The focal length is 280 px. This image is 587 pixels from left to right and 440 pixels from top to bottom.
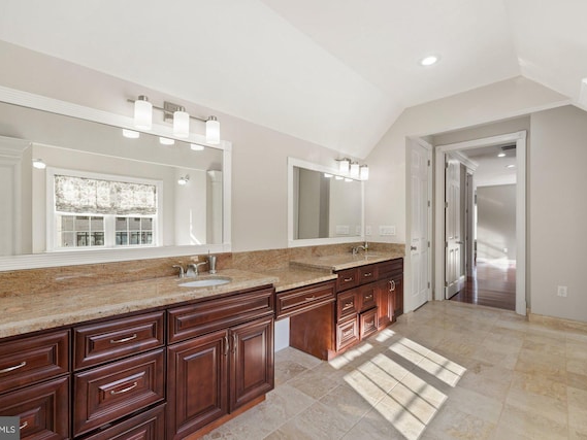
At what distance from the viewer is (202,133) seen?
2202mm

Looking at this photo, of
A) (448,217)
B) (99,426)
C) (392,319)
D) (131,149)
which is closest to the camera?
(99,426)

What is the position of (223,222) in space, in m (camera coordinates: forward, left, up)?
(2.34, 0.60, -0.02)

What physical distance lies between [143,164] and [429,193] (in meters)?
4.06

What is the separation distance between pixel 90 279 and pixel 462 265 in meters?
6.28

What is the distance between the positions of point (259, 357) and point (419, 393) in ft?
4.08

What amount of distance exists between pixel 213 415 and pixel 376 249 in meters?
2.93

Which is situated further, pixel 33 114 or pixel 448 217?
pixel 448 217

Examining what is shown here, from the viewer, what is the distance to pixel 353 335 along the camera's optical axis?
2.82 metres

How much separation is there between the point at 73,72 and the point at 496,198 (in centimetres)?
1056

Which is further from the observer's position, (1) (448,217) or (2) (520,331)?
(1) (448,217)

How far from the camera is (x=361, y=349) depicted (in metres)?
2.81

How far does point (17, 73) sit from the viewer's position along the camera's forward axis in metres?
1.41

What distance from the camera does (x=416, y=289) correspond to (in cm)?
406

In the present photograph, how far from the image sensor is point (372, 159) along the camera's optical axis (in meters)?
4.01

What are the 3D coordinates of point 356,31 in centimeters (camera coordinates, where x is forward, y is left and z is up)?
(224, -49, 149)

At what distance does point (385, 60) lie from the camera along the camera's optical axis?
266 cm

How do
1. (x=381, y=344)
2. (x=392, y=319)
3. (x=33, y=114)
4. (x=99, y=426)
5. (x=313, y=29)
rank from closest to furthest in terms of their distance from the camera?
(x=99, y=426) → (x=33, y=114) → (x=313, y=29) → (x=381, y=344) → (x=392, y=319)

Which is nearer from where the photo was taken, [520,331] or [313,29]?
[313,29]

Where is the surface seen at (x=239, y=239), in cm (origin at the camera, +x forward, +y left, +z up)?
(247, 49, -17)

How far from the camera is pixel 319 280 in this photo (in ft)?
7.80

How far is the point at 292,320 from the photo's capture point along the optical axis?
288 cm

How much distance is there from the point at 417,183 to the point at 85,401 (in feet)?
13.6
